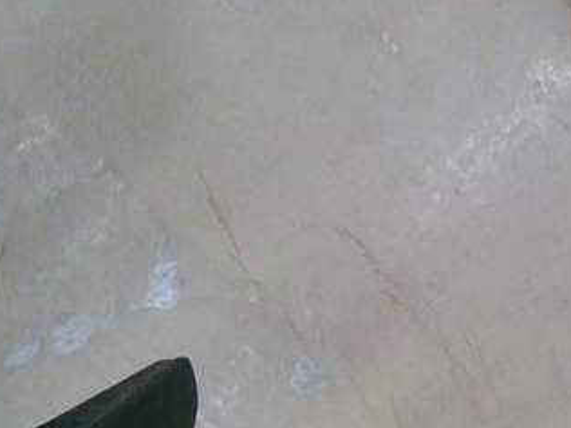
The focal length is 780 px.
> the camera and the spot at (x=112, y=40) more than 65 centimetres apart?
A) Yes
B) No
B) No
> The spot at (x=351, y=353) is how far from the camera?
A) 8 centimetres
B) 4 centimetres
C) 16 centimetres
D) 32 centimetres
D) 32 centimetres
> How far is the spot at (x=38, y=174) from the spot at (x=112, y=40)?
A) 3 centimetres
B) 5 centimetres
B) 5 centimetres
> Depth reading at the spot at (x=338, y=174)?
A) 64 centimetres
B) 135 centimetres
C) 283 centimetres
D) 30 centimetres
D) 30 centimetres
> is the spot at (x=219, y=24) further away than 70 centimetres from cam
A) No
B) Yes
A) No
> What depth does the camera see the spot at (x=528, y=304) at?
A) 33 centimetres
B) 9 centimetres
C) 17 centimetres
A) 33 centimetres
